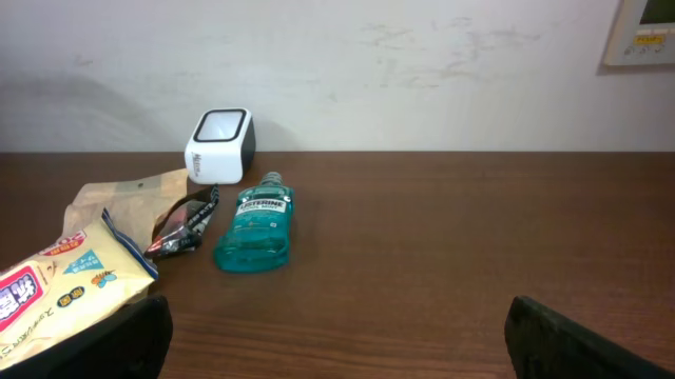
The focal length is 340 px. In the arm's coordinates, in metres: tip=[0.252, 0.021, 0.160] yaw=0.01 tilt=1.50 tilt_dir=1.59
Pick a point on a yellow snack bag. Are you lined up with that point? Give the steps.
Yellow snack bag: at (71, 284)
Spot straight below the gripper: below the image
Offset right in the image ≈ -0.230 m
Offset up in the image ≈ 0.141 m
Image right, in the arm's axes = (cos(yaw), sin(yaw)) = (cos(0.01), sin(0.01)) = (1.000, 0.010)
Image up, in the arm's axes = (-sin(yaw), cos(yaw)) = (-0.010, 1.000)
Move = offset right × image right + offset up × image up = -0.230 × (1.000, 0.010) + 0.141 × (-0.010, 1.000) = (-0.231, 0.139) m
Goal = tip + move = (0.252, 0.021) + (-0.231, 0.139) = (0.021, 0.160) m
Length of the move = √((-0.231)² + 0.139²) = 0.270 m
Lined up (within 0.02 m)? 0.270 ≥ 0.02, so no
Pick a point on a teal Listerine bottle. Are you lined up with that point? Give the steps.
Teal Listerine bottle: at (251, 248)
Spot straight below the gripper: below the image
Offset right in the image ≈ -0.096 m
Offset up in the image ≈ 0.211 m
Image right, in the arm's axes = (cos(yaw), sin(yaw)) = (cos(0.01), sin(0.01)) = (1.000, 0.010)
Image up, in the arm's axes = (-sin(yaw), cos(yaw)) = (-0.010, 1.000)
Move = offset right × image right + offset up × image up = -0.096 × (1.000, 0.010) + 0.211 × (-0.010, 1.000) = (-0.098, 0.210) m
Goal = tip + move = (0.252, 0.021) + (-0.098, 0.210) = (0.154, 0.231) m
Length of the move = √((-0.098)² + 0.210²) = 0.232 m
Lined up (within 0.02 m)? 0.232 ≥ 0.02, so no
